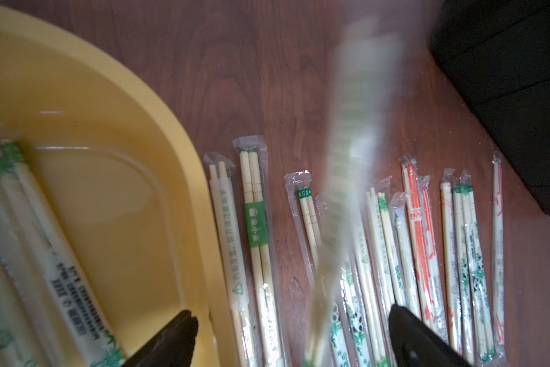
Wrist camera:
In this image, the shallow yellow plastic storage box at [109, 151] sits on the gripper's left.
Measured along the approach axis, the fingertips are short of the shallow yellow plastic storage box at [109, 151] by 4.2 centimetres.
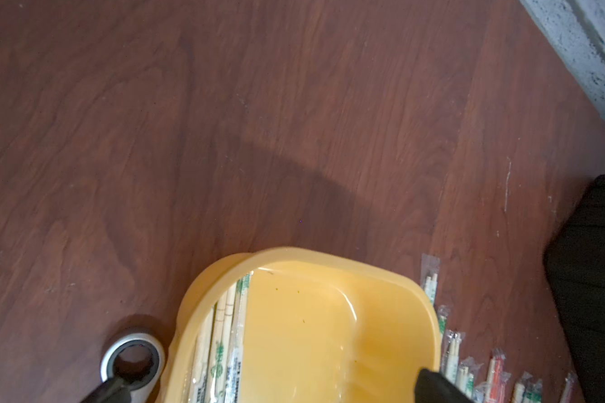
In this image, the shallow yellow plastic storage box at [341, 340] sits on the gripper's right.
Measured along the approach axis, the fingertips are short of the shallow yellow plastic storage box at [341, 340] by 10.3 centimetres.
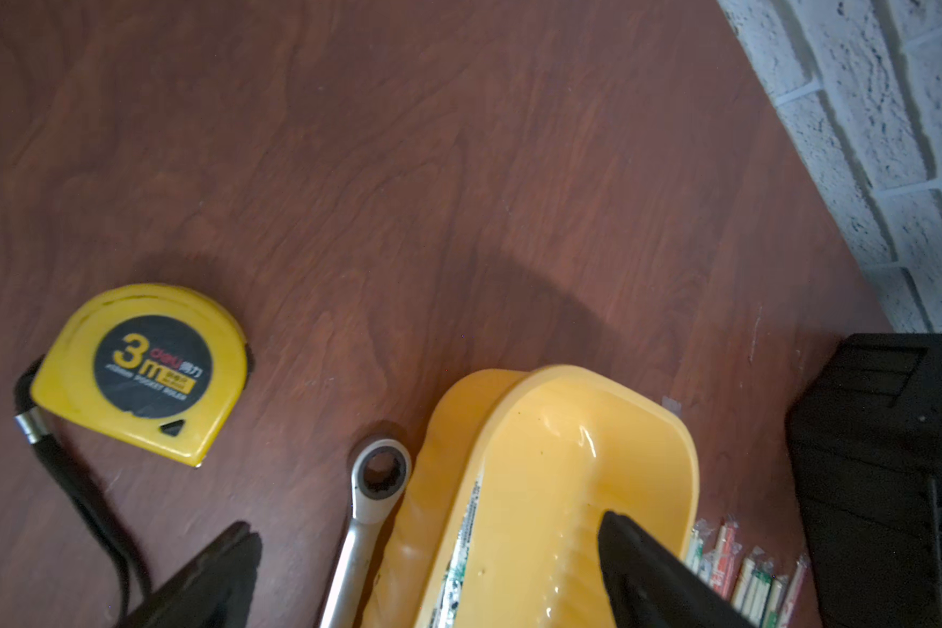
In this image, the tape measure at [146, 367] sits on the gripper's left.
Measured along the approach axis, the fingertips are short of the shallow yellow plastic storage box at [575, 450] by 12.3 centimetres.
